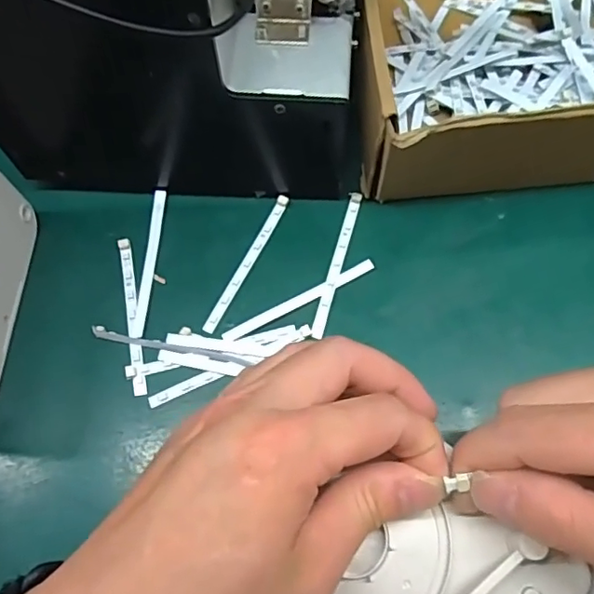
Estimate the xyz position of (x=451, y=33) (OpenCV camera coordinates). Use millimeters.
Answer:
(97, -167, 353)

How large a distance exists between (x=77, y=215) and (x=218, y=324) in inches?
4.20

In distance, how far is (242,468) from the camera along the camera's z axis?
0.538 feet

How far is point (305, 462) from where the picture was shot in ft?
0.55

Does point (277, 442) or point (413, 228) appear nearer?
point (277, 442)

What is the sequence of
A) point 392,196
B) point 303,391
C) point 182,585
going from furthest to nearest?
point 392,196 → point 303,391 → point 182,585

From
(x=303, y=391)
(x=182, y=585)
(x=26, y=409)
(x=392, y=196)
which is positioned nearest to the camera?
(x=182, y=585)

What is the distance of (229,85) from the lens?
0.813 ft

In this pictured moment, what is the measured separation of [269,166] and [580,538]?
24.3cm

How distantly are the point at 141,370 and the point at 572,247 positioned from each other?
0.784ft

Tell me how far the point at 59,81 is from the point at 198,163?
0.09m

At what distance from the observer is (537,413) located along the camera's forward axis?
0.18 m

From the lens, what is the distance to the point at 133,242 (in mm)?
312

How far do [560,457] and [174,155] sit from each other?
261 mm

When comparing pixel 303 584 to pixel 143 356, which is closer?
pixel 303 584

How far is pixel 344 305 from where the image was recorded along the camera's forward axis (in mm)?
292

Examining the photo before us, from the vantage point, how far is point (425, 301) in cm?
29.0

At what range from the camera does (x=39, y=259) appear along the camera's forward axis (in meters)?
0.31

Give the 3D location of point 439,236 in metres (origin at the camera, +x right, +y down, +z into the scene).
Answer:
(0.079, -0.033, 0.306)

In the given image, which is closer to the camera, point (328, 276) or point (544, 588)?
point (544, 588)

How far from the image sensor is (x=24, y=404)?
0.29m

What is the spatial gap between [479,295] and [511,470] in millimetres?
123

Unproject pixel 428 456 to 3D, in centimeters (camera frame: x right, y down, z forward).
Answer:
(4.7, 5.7, 19.9)
